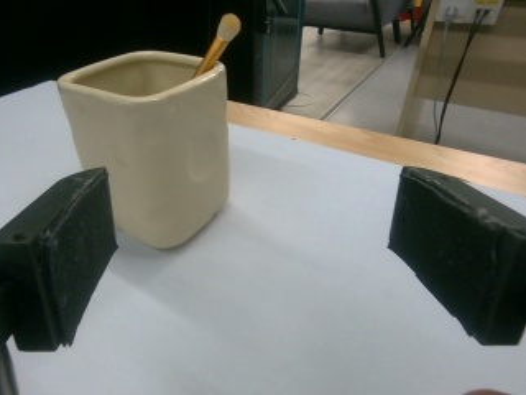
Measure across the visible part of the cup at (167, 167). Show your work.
Actual size: about 13.3 cm
Edge pixels: (133, 53), (189, 237)
Size in pixels = sqrt((189 - 133)^2 + (237 - 53)^2) = 192 px
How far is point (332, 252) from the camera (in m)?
0.237
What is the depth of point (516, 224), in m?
0.072
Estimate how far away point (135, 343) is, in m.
0.189
